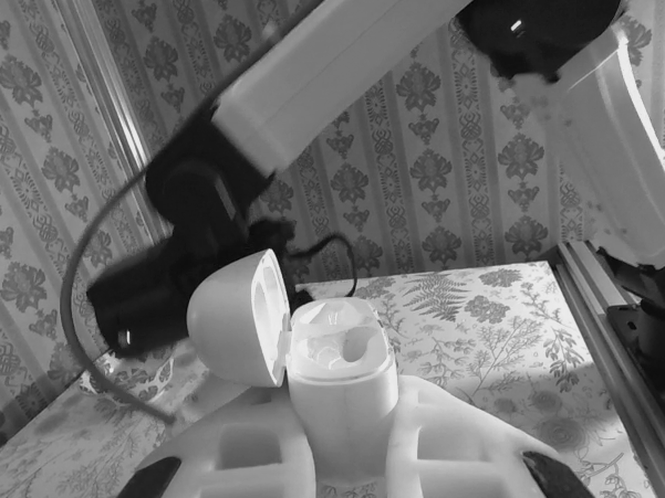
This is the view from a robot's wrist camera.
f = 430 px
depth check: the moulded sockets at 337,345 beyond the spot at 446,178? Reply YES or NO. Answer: NO
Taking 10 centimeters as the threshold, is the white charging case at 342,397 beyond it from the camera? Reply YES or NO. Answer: NO
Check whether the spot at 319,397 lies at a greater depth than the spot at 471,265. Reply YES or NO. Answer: NO
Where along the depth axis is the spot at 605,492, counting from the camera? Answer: 32.0 centimeters
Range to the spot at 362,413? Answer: 7.1 centimeters
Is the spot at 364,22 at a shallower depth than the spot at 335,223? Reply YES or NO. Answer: YES
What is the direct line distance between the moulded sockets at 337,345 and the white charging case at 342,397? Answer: 1.3 centimeters
